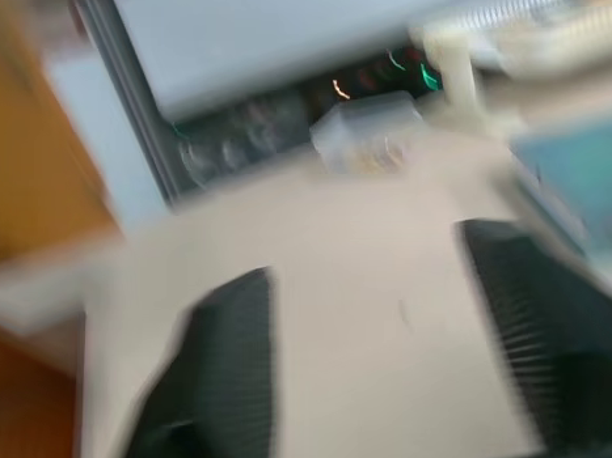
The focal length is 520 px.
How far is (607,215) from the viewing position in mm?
312

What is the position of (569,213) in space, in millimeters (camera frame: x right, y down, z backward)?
(168, -9, -324)

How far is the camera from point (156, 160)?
824 mm

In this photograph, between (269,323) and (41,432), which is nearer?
(269,323)

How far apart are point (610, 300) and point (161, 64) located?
80.4cm

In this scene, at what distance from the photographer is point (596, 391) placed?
2.81 inches

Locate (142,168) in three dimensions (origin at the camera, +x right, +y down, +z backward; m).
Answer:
(-0.251, -0.093, -0.808)

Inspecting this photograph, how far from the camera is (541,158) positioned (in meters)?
0.380

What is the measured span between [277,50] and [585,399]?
81.1cm

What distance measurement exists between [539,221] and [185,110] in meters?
0.599

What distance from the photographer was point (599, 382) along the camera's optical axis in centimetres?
7.1

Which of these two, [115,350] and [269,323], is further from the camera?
[115,350]

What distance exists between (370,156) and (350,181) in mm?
44

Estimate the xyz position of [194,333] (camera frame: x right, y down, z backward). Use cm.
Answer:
(-1.8, 1.7, -8.6)

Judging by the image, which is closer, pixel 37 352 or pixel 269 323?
pixel 269 323

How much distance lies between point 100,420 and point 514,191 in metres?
0.364

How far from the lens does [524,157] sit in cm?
38.9

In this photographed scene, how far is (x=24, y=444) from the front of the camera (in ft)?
0.819

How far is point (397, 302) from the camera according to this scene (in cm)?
31.2

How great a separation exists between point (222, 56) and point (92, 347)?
0.597 meters

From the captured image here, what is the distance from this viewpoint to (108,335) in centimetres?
32.6
